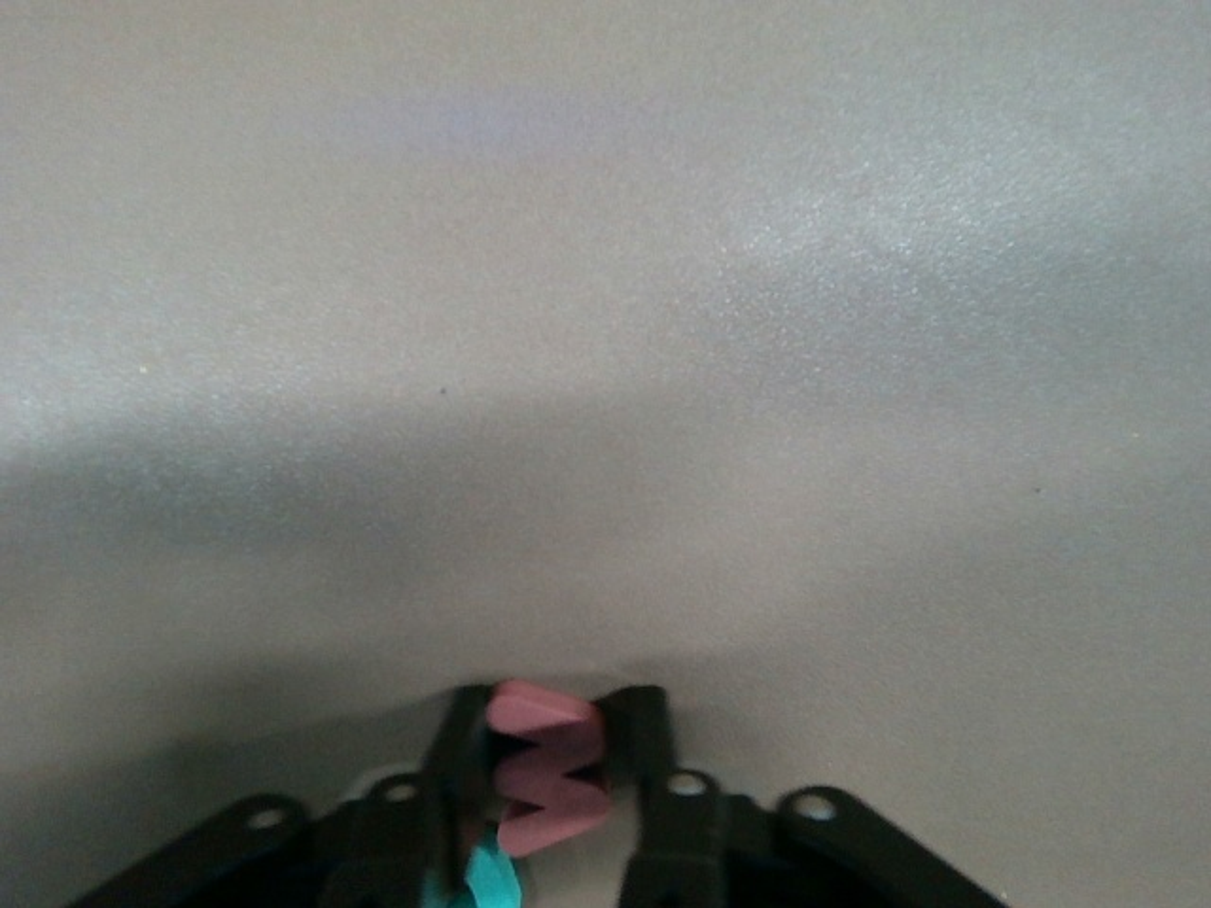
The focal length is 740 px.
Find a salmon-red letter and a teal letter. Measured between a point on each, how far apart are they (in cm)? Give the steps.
Salmon-red letter: pixel (544, 767), depth ≈ 14.8 cm
Teal letter: pixel (492, 880), depth ≈ 15.2 cm
Gap in the image plane ≈ 2.8 cm
Depth gap = 15.2 - 14.8 = 0.4 cm
Distance = √(gap in the image plane² + depth gap²) = √(2.8² + 0.4²) = 2.8 cm
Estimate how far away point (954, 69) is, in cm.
13.8
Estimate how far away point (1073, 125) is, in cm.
13.9
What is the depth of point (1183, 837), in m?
0.158
